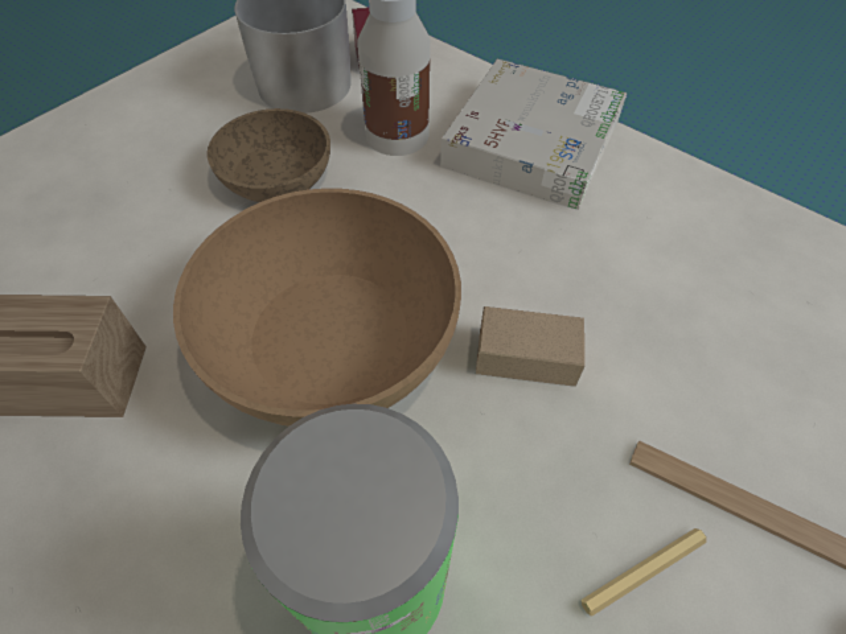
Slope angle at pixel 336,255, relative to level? 44°
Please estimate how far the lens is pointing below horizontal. 55°
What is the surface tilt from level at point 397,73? 90°
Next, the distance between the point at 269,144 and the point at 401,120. 106 millimetres
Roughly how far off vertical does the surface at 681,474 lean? 90°
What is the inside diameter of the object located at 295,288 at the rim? 144 millimetres
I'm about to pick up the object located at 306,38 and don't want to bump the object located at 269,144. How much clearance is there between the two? 27 millimetres
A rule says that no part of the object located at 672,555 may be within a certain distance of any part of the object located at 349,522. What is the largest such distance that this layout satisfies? 62 millimetres
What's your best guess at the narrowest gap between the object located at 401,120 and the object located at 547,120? 21 millimetres
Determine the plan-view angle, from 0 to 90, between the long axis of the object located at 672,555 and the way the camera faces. 62°
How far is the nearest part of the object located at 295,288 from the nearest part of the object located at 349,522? 32 millimetres
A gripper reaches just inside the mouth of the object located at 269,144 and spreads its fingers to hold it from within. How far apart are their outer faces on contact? 80 millimetres
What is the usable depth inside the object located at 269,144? 23 millimetres
